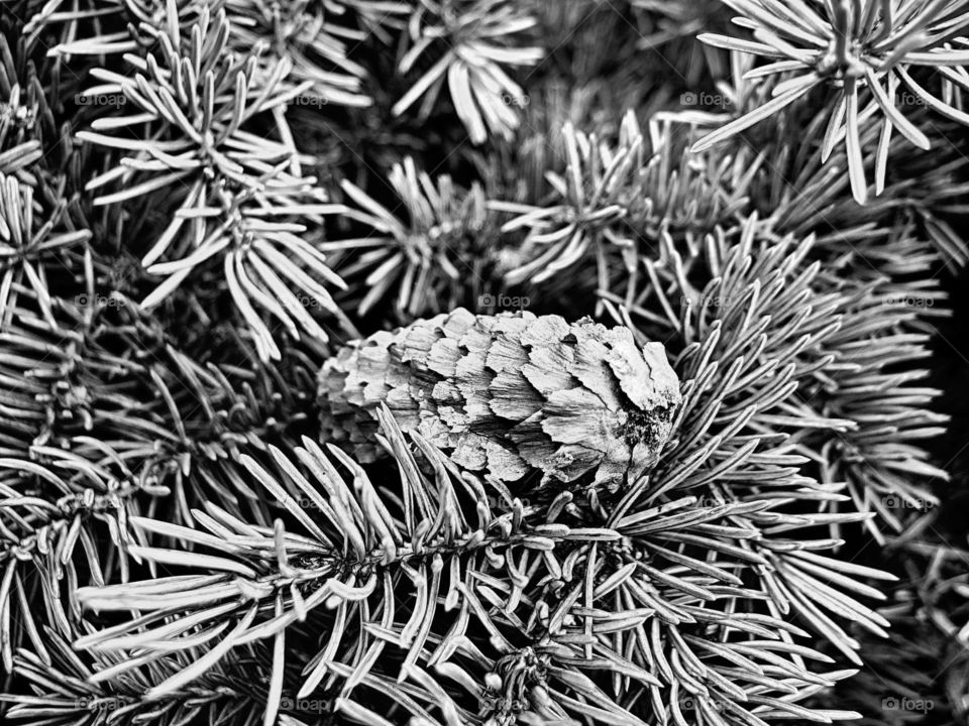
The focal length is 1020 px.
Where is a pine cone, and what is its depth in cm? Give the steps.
Pixel: (508, 394)
Edges: (320, 379), (674, 406)
Size in the image = sqrt((674 - 320)^2 + (406 - 379)^2) = 355 px
True size ≈ 7.2 cm
Depth = focal length * true size / size in the image = 1020 * 7.2 / 355 = 20.7 cm
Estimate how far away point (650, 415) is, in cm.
20.6
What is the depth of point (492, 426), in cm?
20.7
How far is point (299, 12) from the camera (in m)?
0.255
